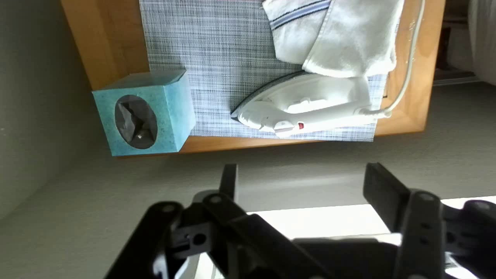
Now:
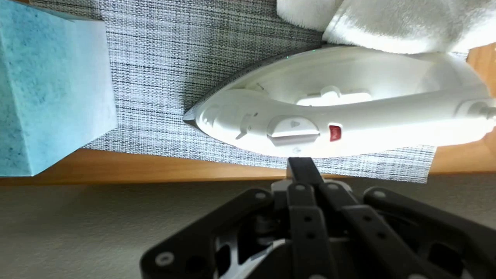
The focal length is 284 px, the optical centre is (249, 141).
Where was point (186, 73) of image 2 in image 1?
[230, 92]
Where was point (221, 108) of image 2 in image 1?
[251, 112]
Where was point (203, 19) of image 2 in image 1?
[237, 63]
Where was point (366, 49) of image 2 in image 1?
[323, 75]
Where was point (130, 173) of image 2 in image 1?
[203, 147]
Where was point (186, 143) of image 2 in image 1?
[232, 128]
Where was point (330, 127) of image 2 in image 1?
[298, 123]
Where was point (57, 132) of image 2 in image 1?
[181, 132]
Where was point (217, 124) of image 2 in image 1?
[249, 121]
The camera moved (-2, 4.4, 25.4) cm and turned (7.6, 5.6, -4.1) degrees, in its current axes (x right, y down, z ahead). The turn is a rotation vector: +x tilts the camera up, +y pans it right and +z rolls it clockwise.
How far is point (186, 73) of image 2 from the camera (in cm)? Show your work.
Match in image 1: (230, 92)
Lens distortion: small
Corrected for the turn = (230, 92) rotated by (-7.6, -5.6, 4.1) degrees = (205, 128)
Parallax in y = 128 − 73 = 55 px
Pixels from centre = 128 − 141 = -13 px
Depth = (focal length × move down − pixels from centre × move ahead) / parallax = (284 × 4.4 − (-13) × 25.4) / 55 = (1249.6 − (-330.2)) / 55 = 1579.8 / 55 = 28.7 cm
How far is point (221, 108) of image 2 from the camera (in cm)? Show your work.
Match in image 1: (251, 112)
Lens distortion: small
Corrected for the turn = (251, 112) rotated by (-7.6, -5.6, 4.1) degrees = (224, 149)
Parallax in y = 149 − 108 = 41 px
Pixels from centre = 149 − 141 = 8 px
Depth = (focal length × move down − pixels from centre × move ahead) / parallax = (284 × 4.4 − 8 × 25.4) / 41 = (1249.6 − 203.2) / 41 = 1046.4 / 41 = 25.5 cm
